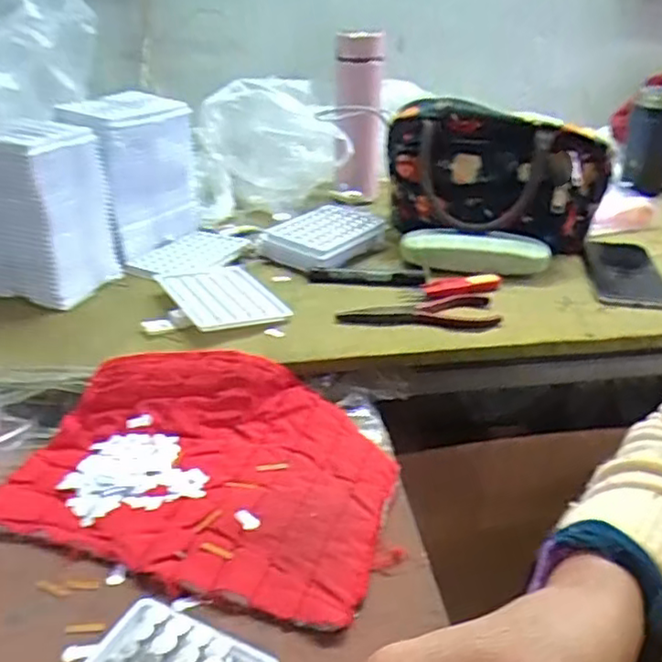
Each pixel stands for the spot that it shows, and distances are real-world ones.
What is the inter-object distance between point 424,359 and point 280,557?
0.799 ft

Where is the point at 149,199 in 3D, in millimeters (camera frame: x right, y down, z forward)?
(-221, -160, 788)

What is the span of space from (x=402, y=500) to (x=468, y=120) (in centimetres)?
48.2

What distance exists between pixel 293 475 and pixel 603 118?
1.102 meters

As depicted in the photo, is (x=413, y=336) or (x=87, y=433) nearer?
(x=87, y=433)

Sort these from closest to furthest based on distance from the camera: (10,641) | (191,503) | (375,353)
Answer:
1. (10,641)
2. (191,503)
3. (375,353)

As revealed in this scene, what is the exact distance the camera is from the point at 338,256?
0.753 metres

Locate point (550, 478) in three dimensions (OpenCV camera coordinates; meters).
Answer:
(0.302, 0.203, 0.887)

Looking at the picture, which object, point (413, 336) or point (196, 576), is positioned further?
point (413, 336)

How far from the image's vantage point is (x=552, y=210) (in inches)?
29.17

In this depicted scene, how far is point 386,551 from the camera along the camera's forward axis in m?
0.427

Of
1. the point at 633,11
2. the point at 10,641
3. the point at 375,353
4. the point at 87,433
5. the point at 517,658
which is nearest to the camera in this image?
the point at 517,658

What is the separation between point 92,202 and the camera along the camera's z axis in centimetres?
69.9

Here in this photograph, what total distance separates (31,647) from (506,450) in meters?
0.641

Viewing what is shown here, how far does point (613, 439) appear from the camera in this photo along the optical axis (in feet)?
2.924

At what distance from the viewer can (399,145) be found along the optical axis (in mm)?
780

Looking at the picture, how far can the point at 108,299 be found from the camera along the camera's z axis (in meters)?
0.673

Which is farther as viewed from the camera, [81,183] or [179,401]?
[81,183]

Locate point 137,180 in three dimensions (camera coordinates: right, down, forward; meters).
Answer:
(-0.231, -0.180, 0.771)

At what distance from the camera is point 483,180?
76.6 centimetres

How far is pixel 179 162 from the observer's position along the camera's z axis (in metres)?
0.878

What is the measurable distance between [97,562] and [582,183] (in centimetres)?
62.3

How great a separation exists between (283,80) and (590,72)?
634 millimetres
